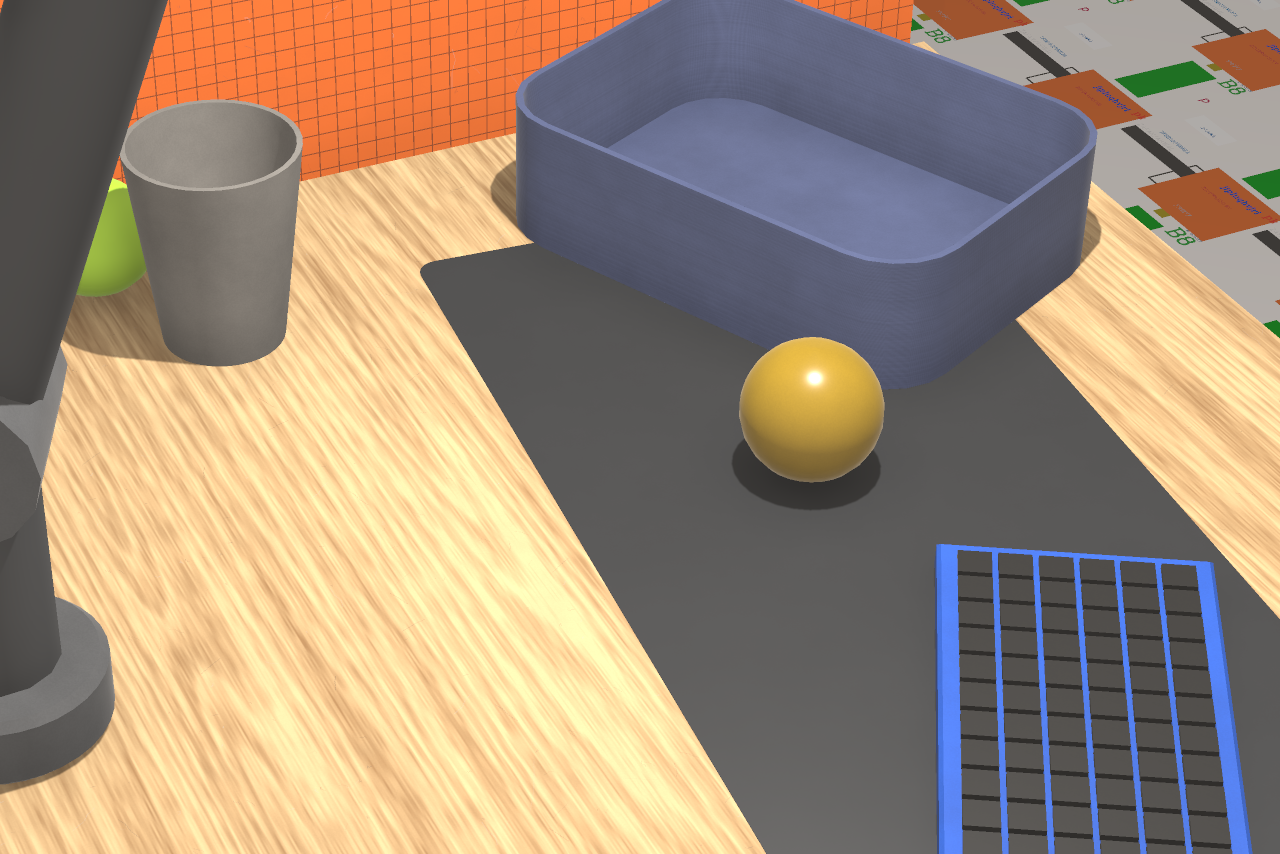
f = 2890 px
- closer to viewer the cup at pixel column 220, row 231 vs the bin at pixel column 812, row 165: the cup
- sensor-to-ball at pixel column 811, row 409 distance: 4.5 ft
- the spot at column 759, row 302 depth value: 4.9 ft
- distance from camera to the spot at column 20, row 495: 3.8 ft
- the bin at pixel column 812, row 165 / the ball at pixel column 811, row 409 distance: 1.1 ft
